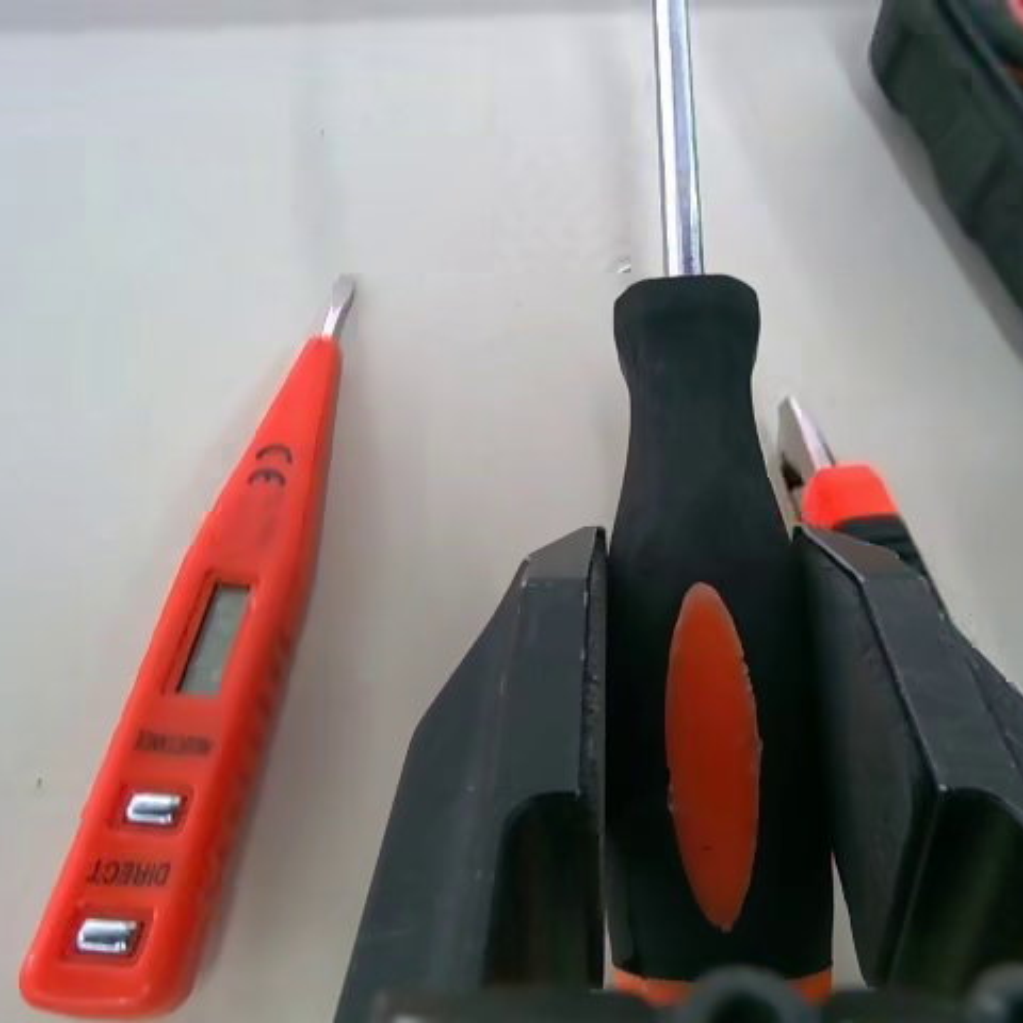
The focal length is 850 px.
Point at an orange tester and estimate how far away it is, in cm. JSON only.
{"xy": [201, 678], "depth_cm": 10.7}
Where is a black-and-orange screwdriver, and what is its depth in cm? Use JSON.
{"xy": [685, 619], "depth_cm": 8.1}
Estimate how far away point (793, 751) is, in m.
0.078
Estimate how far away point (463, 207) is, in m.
0.174
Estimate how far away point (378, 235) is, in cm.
16.7
